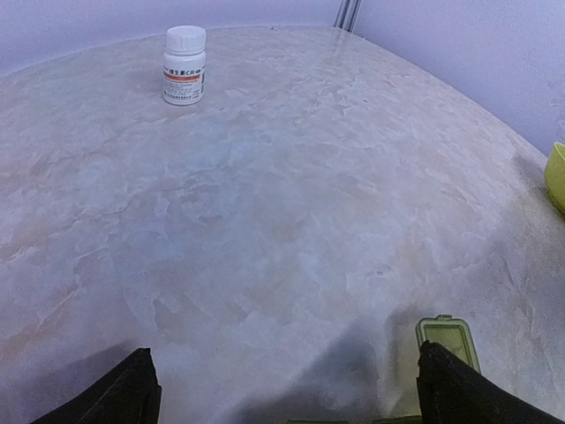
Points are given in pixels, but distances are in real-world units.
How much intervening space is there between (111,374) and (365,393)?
0.10 metres

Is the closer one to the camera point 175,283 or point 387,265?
point 175,283

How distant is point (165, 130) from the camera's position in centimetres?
20.1

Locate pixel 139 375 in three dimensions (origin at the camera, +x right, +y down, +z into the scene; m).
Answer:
(-0.046, 0.052, 0.083)

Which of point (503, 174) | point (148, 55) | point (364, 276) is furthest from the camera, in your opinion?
point (148, 55)

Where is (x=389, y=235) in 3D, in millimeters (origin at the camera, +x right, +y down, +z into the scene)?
(62, 13, 175)

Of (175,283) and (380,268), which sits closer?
(175,283)

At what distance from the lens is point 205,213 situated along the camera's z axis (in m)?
0.16

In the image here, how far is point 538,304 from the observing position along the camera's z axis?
0.519 ft

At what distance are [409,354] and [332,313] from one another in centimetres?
4.2

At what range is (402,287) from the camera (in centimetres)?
15.0

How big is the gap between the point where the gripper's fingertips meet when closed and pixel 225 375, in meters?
0.03

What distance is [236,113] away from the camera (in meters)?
0.23

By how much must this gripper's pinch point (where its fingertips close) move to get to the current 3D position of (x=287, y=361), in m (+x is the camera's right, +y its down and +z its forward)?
(0.000, 0.008, 0.020)

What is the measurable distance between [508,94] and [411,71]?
0.20m

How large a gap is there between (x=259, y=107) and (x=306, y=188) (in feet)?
0.32

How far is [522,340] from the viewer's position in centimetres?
13.7

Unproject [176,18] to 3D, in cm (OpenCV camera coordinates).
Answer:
(-15.8, -28.6, 38.0)

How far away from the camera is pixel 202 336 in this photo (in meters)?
0.12

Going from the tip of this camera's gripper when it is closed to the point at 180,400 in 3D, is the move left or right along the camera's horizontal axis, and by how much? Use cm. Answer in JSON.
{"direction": "left", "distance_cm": 3.9}

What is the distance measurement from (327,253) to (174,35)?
0.593 feet

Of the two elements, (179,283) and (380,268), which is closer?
(179,283)

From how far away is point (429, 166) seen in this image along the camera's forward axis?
240mm

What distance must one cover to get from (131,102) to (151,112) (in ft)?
0.09

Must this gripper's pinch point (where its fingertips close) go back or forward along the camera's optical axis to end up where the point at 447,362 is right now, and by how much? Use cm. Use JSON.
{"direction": "back", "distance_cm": 1.8}

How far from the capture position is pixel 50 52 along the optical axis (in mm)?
284

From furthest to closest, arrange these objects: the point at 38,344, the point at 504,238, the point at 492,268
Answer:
the point at 504,238 → the point at 492,268 → the point at 38,344
